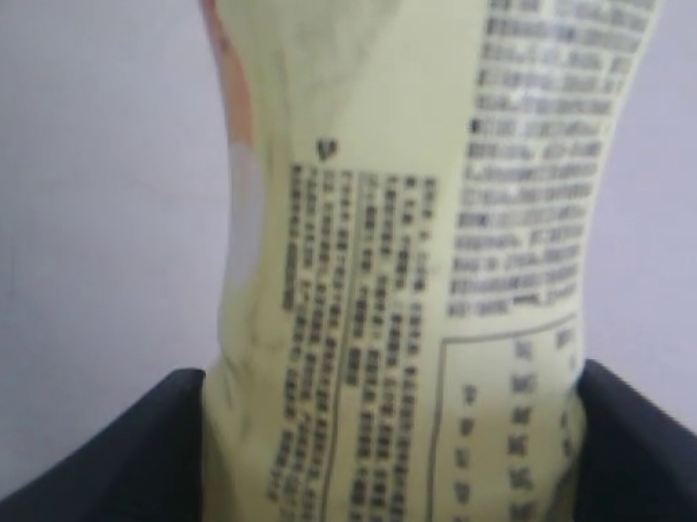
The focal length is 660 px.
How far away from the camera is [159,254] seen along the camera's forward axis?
0.240 metres

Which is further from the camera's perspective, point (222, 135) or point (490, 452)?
point (222, 135)

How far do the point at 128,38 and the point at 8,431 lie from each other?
0.147 meters

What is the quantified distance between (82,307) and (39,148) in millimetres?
58

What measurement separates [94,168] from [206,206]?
4.1cm

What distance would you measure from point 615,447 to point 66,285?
207 millimetres

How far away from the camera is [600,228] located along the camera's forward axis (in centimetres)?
22.7

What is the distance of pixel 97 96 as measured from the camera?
236 mm

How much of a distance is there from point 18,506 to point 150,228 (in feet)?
0.571

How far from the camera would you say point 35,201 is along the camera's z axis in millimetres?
241

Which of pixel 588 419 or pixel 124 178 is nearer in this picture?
pixel 588 419

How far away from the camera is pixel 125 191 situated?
0.238m

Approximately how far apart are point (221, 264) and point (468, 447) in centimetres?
17.3

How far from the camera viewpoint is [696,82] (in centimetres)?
22.0

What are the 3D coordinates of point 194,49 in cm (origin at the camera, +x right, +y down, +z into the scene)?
(-5.4, -7.4, 23.2)

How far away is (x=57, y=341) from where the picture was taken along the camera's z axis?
0.805 ft

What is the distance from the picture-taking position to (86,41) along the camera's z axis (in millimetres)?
234

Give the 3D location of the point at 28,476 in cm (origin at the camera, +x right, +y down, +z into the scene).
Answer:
(-11.5, 7.8, 25.1)

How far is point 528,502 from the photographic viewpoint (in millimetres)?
78

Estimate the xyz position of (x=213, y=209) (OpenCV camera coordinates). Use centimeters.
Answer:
(-4.8, -1.8, 23.7)
